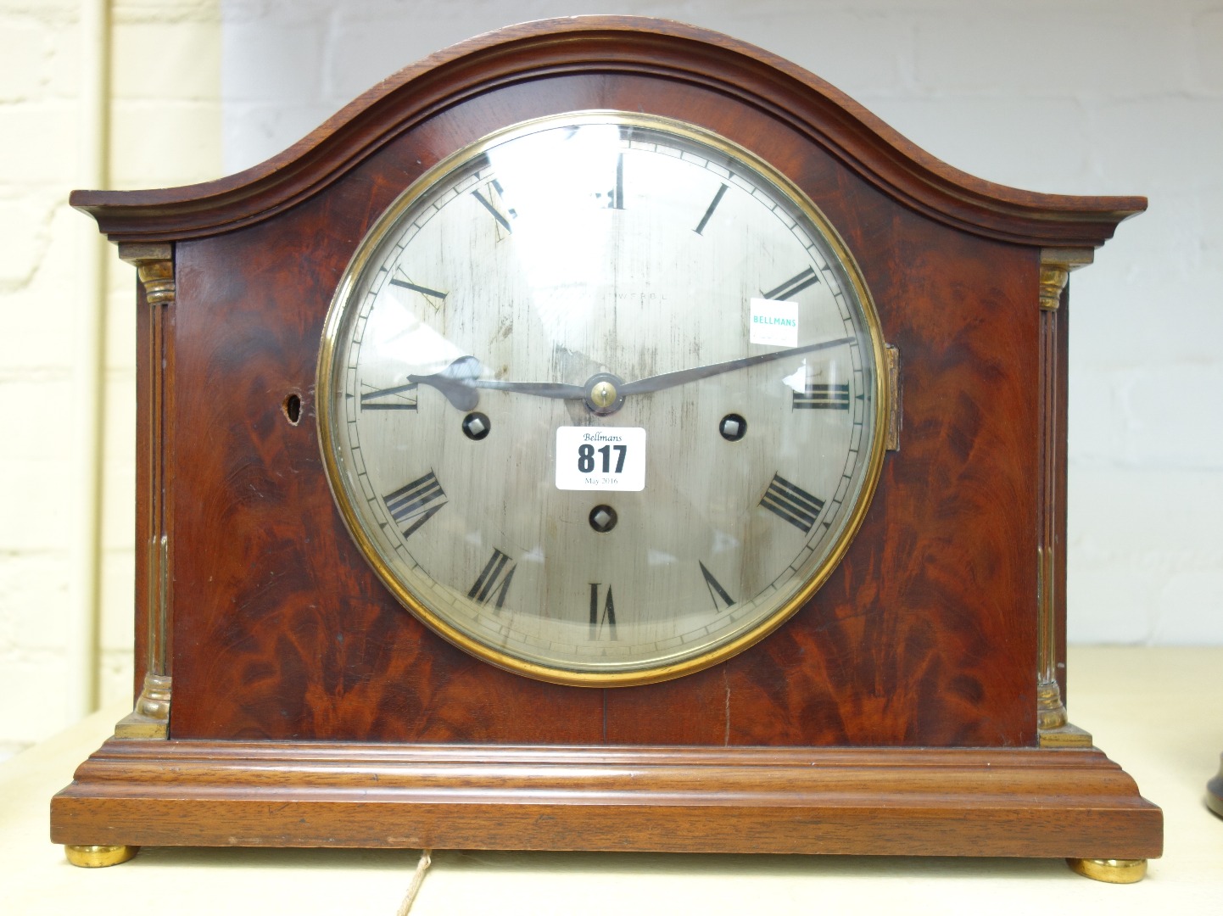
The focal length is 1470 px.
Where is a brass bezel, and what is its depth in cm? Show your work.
Location: (374, 550)
Opposite edges: (370, 232), (824, 580)
Size in the image = √((824 - 370)² + (580 - 232)²) = 572 px
True size ≈ 20.2 cm
Depth = focal length · true size / size in the image = 1470 · 20.2 / 572 = 51.9 cm
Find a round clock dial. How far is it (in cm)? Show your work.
Location: (602, 396)
Opposite edges: (563, 118), (641, 680)
Size in the image = √((641 - 563)² + (680 - 118)²) = 567 px
True size ≈ 20.1 cm
Depth = focal length · true size / size in the image = 1470 · 20.1 / 567 = 52.1 cm
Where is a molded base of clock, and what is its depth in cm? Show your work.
Location: (608, 799)
Opposite edges: (60, 799), (1156, 807)
Size in the image = √((1156 - 60)² + (807 - 799)²) = 1096 px
True size ≈ 37.6 cm
Depth = focal length · true size / size in the image = 1470 · 37.6 / 1096 = 50.4 cm
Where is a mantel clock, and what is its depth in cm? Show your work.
Location: (608, 479)
Opposite edges: (146, 462), (1062, 488)
Size in the image = √((1062 - 146)² + (488 - 462)²) = 916 px
True size ≈ 32.5 cm
Depth = focal length · true size / size in the image = 1470 · 32.5 / 916 = 52.2 cm
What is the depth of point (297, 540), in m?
0.522
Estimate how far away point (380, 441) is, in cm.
51.7
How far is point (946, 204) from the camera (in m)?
0.519
